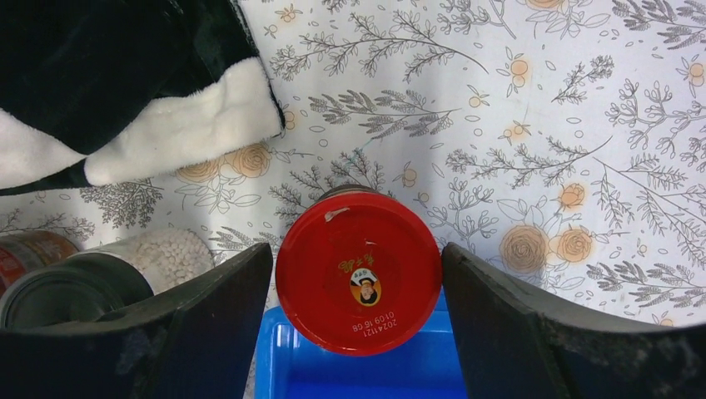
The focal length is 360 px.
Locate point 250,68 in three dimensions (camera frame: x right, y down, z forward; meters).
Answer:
(-0.073, -0.092, 0.245)

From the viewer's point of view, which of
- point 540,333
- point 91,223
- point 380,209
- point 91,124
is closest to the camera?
point 540,333

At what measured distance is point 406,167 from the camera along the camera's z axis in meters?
0.272

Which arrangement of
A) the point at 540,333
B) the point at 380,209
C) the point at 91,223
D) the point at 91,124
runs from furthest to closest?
the point at 91,223, the point at 91,124, the point at 380,209, the point at 540,333

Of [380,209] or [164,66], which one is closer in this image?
[380,209]

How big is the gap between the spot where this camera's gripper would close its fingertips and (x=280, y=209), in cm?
13.5

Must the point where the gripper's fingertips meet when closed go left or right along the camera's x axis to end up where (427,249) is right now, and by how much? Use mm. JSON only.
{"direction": "right", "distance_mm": 28}

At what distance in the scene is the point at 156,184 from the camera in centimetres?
26.7

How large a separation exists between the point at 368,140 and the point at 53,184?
0.747ft

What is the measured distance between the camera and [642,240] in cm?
28.3

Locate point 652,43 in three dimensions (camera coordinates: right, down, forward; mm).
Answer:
(225, -122, 271)

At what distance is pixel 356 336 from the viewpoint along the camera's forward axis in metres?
0.140

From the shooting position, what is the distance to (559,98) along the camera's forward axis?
0.891 feet

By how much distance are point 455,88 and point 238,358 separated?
0.772 ft

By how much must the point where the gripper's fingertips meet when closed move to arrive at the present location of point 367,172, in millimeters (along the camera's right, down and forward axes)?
(9, -42, 122)

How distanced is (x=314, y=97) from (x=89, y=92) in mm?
140

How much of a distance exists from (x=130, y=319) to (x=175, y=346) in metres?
0.010

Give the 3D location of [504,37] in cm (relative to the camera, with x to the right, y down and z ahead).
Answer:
(11.1, -12.4, 26.7)

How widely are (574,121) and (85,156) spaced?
1.147ft

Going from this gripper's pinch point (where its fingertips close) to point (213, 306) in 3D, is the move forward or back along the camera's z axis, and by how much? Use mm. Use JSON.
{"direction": "back", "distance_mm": 58}

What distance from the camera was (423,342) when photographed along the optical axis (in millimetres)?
282

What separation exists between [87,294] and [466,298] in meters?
0.164

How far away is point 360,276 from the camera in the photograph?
0.138 meters

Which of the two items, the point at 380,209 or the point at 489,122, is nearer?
the point at 380,209

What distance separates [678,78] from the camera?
10.76 inches

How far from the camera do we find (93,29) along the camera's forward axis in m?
0.213

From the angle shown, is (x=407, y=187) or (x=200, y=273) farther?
(x=407, y=187)
